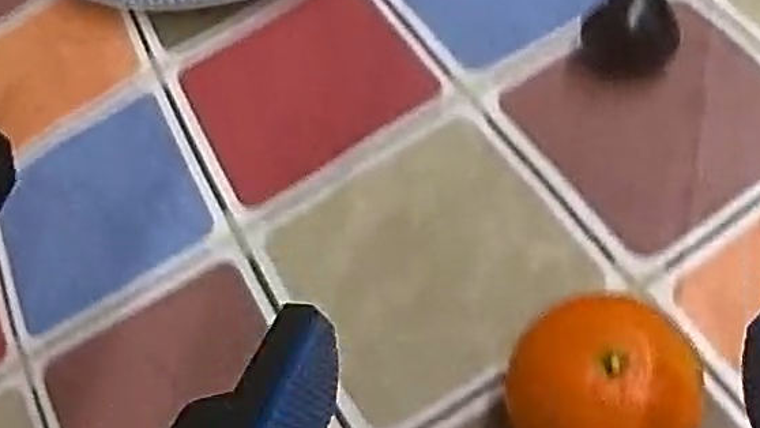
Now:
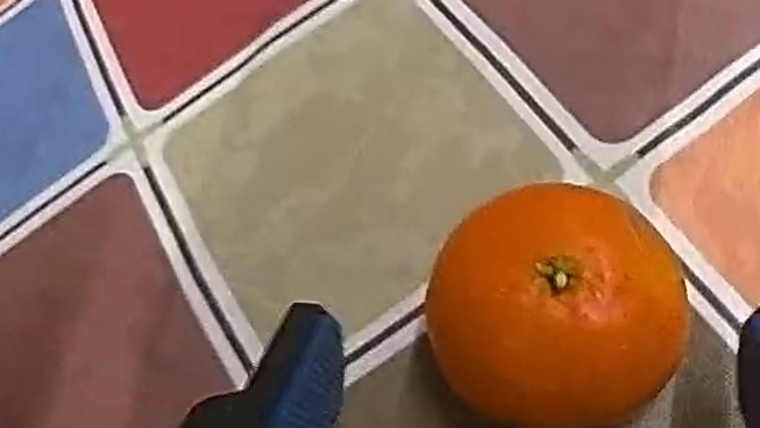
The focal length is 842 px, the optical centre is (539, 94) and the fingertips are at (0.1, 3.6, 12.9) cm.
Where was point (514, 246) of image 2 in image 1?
[573, 335]
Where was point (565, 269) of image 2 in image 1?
[613, 351]
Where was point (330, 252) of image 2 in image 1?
[413, 340]
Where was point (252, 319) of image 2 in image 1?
[348, 390]
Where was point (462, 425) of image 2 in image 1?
out of view
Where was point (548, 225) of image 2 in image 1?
[599, 320]
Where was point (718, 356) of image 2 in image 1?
[725, 426]
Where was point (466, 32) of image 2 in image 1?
[526, 160]
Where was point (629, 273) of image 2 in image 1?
[661, 354]
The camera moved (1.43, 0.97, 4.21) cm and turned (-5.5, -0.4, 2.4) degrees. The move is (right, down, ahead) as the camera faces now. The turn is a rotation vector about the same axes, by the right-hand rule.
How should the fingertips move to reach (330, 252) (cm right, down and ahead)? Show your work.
Same point in image 1: (413, 340)
Lens distortion: small
Corrected for the turn = (413, 340) rotated by (5.5, 0.4, -2.4) degrees = (430, 259)
Parallax in x = 430 - 330 = 100 px
Pixels from centre = 430 - 539 = -109 px
Depth = (focal length * move right - pixels from centre * move ahead) / parallax = (842 * 1.43 - (-109) * 4.21) / 100 = (1204.06 - (-458.89)) / 100 = 1662.95 / 100 = 16.6 cm
Right of the camera: about -4.3 cm
Down from the camera: about 3.2 cm
From the fingertips = (right, down, depth) - fingertips = (-4.3, 3.2, 16.6) - (0.1, 3.6, 12.9) = (-4.4, -0.4, 3.7) cm
Between the fingers? no
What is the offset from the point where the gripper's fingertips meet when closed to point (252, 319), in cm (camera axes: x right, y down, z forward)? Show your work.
Same point in image 1: (348, 390)
Lens distortion: significant, but it mostly cancels in the depth
Corrected for the turn = (348, 390) rotated by (5.5, 0.4, -2.4) degrees = (370, 309)
Parallax in x = 370 - 252 = 118 px
Pixels from centre = 370 - 539 = -169 px
Depth = (focal length * move right - pixels from centre * move ahead) / parallax = (842 * 1.43 - (-169) * 4.21) / 118 = (1204.06 - (-711.49)) / 118 = 1915.55 / 118 = 16.2 cm
Right of the camera: about -5.9 cm
Down from the camera: about 4.6 cm
From the fingertips = (right, down, depth) - fingertips = (-5.9, 4.6, 16.2) - (0.1, 3.6, 12.9) = (-6.0, 1.0, 3.3) cm
Between the fingers? no
